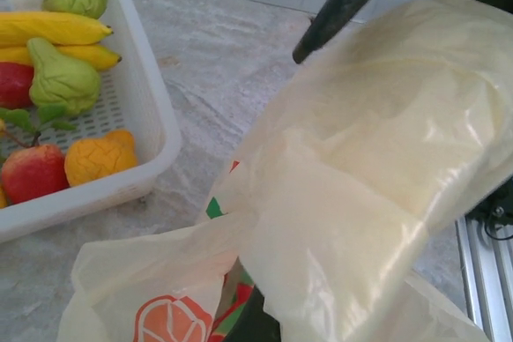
- Turning the image 90 degrees counterclockwise, in which half would the banana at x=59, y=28 land, bottom or top?
- bottom
- Should a hand pushing the banana toward the gripper rest on its left side, camera's view?
- yes
